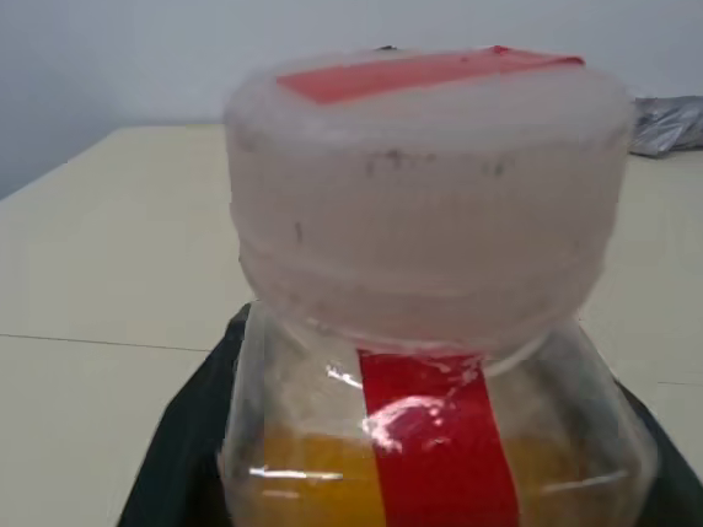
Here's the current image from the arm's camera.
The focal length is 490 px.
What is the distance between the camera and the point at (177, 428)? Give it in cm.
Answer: 6.5 centimeters, roughly.
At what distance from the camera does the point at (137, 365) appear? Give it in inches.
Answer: Roughly 9.2 inches.
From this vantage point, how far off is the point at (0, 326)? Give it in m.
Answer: That's 0.267 meters.
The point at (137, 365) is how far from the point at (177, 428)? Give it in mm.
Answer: Straight line: 189 millimeters.
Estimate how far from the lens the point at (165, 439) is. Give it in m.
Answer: About 0.064 meters.
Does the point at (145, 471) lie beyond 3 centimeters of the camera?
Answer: Yes.
